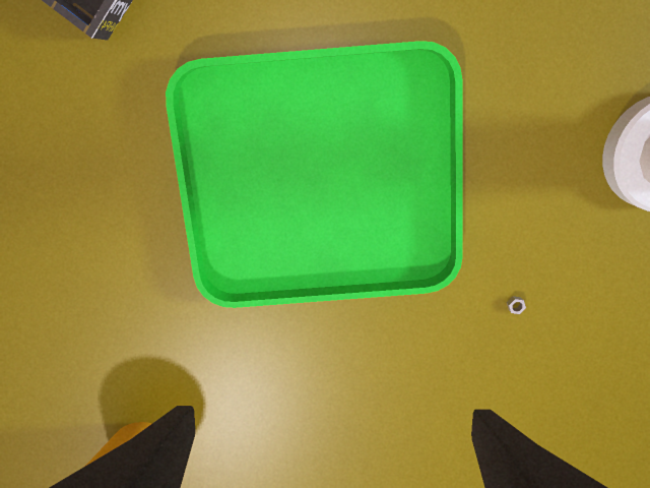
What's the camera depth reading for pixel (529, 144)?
Close to 42.9 centimeters.
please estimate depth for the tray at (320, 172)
It's 43.0 centimeters away.
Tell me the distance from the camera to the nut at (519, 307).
It's roughly 46.8 centimeters from the lens.
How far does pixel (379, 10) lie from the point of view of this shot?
Roughly 39.8 centimeters from the viewpoint.
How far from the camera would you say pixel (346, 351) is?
The depth is 48.1 centimeters.
